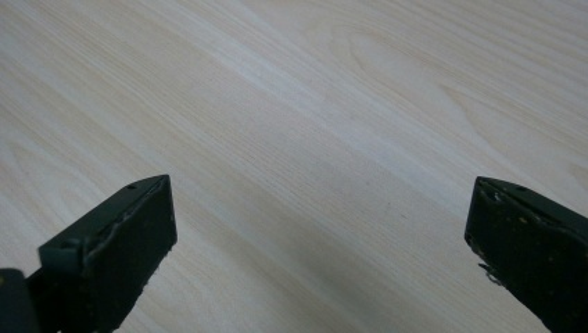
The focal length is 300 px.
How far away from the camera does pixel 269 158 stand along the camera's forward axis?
17.9 centimetres

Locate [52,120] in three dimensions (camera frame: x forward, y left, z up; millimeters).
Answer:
(192, 155, 30)

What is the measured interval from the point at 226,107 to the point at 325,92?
0.063 m

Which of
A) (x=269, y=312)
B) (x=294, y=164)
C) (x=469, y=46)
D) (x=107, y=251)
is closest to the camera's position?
(x=107, y=251)

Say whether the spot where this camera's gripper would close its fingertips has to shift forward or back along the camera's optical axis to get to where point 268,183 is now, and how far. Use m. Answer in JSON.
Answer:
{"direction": "forward", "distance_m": 0.063}

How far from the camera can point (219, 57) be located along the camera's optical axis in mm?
203

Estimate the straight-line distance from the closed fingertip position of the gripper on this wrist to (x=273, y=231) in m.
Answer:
0.065

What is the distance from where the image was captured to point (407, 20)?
0.209 m

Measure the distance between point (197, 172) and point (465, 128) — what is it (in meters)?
0.163

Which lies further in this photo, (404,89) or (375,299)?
(404,89)

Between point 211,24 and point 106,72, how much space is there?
0.258 feet

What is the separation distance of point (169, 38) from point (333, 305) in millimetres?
201

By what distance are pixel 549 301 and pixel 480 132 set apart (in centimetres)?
14.1

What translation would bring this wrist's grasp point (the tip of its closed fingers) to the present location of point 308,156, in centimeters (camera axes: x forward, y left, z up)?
(6.7, 0.0, 1.3)

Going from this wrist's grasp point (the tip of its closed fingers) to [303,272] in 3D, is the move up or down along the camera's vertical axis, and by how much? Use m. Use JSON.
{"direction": "down", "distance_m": 0.050}

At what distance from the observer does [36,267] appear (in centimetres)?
16.3

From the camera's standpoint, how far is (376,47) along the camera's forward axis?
0.202 meters

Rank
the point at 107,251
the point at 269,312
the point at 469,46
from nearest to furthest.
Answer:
the point at 107,251
the point at 269,312
the point at 469,46

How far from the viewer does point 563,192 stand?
16.9 centimetres

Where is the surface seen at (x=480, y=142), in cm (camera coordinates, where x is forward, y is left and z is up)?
(17.9, -11.2, 1.4)

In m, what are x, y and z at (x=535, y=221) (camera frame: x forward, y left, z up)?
(0.064, -0.052, -0.012)

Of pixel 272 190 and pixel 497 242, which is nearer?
pixel 497 242

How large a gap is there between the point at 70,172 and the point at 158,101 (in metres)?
0.067

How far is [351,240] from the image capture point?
0.538 feet

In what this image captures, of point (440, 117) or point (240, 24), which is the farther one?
point (240, 24)

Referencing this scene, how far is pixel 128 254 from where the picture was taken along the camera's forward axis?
6.9cm

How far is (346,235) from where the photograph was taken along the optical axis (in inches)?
6.49
